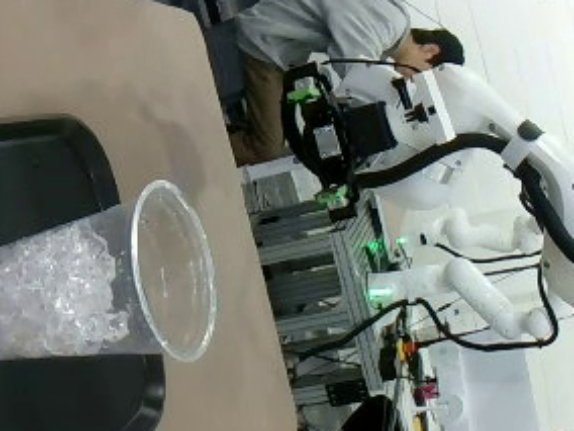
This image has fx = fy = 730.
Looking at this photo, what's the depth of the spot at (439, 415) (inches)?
102.9
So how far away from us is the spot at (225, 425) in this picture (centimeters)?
77.7
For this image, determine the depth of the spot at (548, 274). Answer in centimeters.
82.6
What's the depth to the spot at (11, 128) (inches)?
19.2
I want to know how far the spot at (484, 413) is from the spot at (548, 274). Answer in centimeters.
188.0
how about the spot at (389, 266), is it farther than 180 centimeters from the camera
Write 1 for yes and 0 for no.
1
